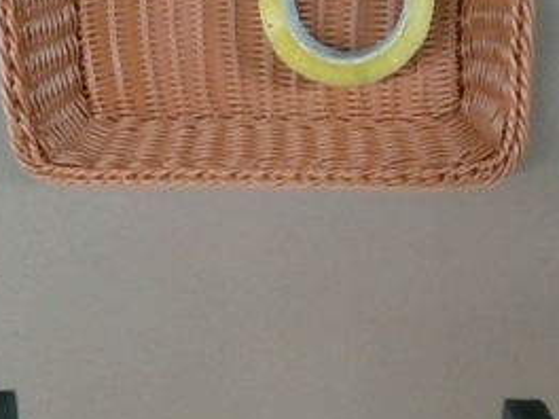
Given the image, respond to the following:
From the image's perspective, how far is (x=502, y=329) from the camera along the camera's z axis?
0.623 metres

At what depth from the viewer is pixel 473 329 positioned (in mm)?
625

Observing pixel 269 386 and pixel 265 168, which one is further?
pixel 269 386

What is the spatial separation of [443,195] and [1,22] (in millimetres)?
328

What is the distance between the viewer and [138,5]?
577 millimetres

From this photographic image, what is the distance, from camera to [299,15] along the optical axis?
22.44 inches

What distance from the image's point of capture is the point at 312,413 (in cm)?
65.5

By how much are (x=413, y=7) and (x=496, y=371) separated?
291 mm

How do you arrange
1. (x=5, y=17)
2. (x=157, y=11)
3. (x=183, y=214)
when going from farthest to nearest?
(x=183, y=214)
(x=157, y=11)
(x=5, y=17)

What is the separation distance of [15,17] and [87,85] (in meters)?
0.080

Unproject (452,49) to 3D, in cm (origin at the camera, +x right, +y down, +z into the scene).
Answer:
(12.1, -11.2, 56.5)

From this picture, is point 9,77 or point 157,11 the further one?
point 157,11

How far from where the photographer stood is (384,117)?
1.919 feet

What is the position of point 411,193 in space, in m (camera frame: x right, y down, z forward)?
(0.097, -0.012, 0.601)

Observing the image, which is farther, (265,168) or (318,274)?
(318,274)

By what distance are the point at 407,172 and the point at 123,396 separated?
29.6 cm

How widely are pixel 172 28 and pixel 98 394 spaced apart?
29.4 cm

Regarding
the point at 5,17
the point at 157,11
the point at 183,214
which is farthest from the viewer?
the point at 183,214

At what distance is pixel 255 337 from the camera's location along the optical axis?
642 mm

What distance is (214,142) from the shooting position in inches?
22.68

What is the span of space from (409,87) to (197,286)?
0.219 m

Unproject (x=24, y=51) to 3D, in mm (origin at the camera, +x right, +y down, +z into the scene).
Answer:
(-170, -105, 546)

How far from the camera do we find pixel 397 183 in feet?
1.764
